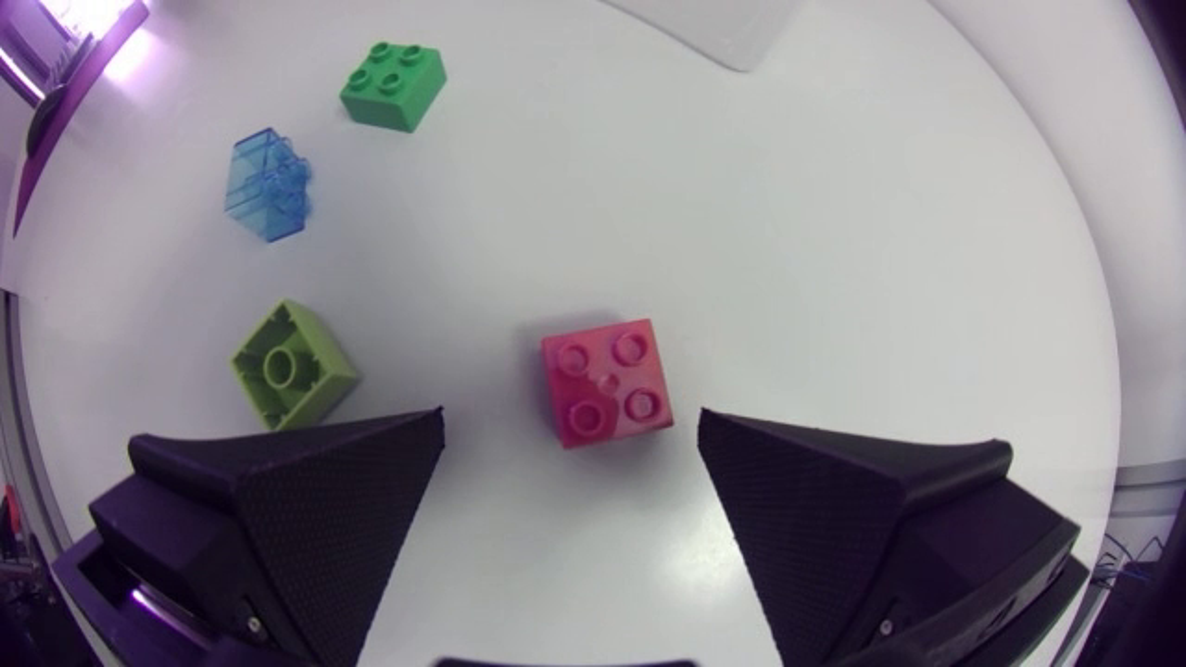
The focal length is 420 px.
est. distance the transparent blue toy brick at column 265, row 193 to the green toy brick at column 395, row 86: 0.06 m
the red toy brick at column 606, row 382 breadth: 0.03 m
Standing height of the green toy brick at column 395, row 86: 0.02 m
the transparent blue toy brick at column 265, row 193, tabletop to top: 0.03 m
